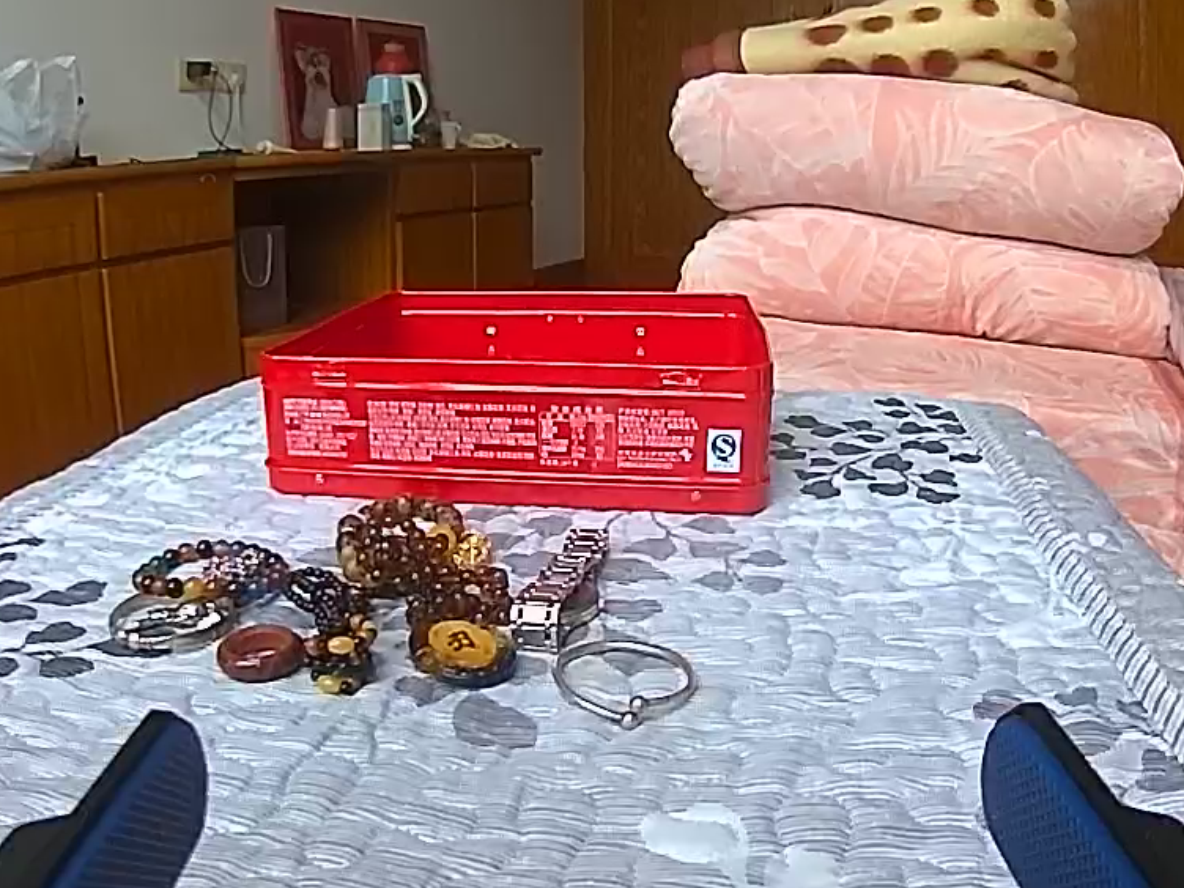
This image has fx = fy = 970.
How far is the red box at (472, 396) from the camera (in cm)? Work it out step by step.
True size ≈ 23.5 cm
Endpoints: (264, 392), (769, 404)
Size in the image = √((769 − 264)² + (404 − 392)²) = 505 px
Distance from the camera = focal length × true size / size in the image = 970 × 23.5 / 505 = 45.1 cm
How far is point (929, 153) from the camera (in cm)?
105.0
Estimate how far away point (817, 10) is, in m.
3.605
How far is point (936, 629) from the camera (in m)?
0.324
